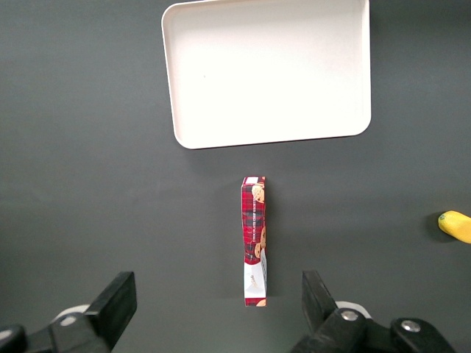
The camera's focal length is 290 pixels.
Measured end to end, the box at column 255, row 238 is approximately 9 in.
The box at column 255, row 238 sits 19 in from the camera.
The distance between the lens and the tray at column 185, row 110 is 21 in.
